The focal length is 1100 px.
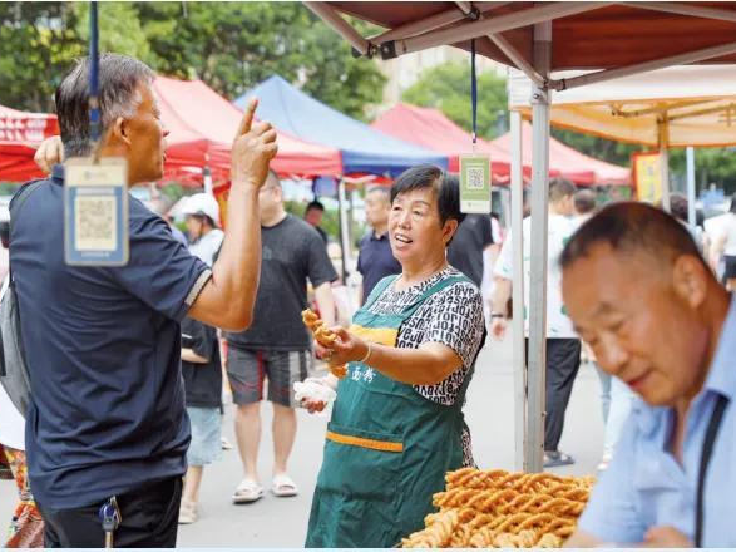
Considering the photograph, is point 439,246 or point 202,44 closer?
point 439,246

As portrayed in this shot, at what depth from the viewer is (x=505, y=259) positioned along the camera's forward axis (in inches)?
304

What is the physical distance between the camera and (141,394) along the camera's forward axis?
8.08 ft

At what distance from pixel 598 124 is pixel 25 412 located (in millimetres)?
5903

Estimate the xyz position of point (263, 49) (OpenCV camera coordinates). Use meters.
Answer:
(-2.65, -5.77, 28.16)

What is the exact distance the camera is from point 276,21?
28.0 m

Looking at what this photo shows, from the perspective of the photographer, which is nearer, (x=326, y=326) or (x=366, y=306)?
(x=326, y=326)

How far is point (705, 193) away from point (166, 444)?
43512 mm

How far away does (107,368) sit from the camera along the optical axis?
2436 mm

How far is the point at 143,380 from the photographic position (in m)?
2.47

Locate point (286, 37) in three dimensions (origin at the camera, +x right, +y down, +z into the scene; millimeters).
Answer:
(-2129, -6239, 28831)

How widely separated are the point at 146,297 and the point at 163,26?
22094 millimetres

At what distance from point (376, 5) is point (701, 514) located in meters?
1.60

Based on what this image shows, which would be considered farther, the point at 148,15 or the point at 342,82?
the point at 342,82

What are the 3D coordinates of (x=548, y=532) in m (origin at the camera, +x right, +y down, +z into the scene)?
(0.42, 0.59, 2.55)

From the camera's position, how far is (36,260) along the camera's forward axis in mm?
2456

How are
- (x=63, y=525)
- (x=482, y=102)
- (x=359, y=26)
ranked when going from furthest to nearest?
(x=482, y=102) → (x=359, y=26) → (x=63, y=525)

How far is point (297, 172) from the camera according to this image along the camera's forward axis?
36.6 ft

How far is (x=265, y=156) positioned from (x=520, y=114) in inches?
116

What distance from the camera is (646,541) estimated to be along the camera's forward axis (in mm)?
1730

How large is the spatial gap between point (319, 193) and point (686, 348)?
13561 millimetres

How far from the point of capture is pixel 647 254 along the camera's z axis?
1656 millimetres

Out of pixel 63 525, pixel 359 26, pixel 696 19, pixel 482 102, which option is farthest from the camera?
pixel 482 102
